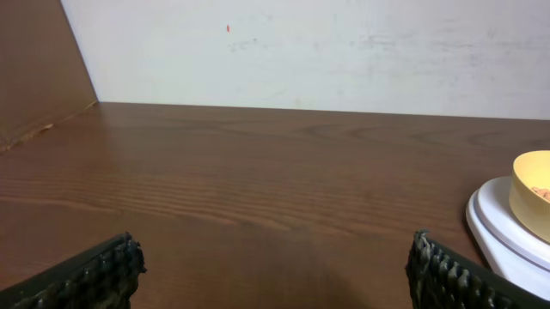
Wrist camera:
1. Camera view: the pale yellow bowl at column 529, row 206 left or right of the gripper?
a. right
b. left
a. right
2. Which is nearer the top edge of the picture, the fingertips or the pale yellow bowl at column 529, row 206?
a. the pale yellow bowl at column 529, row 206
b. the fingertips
a. the pale yellow bowl at column 529, row 206
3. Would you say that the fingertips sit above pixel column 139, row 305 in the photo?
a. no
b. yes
b. yes
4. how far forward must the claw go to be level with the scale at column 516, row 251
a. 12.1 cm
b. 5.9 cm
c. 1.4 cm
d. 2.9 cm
a. 12.1 cm
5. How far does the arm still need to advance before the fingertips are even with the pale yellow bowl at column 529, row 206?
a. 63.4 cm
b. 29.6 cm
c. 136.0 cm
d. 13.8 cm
d. 13.8 cm
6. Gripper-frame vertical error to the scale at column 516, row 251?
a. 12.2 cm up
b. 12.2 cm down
b. 12.2 cm down
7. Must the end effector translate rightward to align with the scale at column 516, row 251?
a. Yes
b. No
a. Yes
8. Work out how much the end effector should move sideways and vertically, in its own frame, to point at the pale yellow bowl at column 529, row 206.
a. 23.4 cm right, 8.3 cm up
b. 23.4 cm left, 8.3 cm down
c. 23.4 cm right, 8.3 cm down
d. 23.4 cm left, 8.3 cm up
c. 23.4 cm right, 8.3 cm down
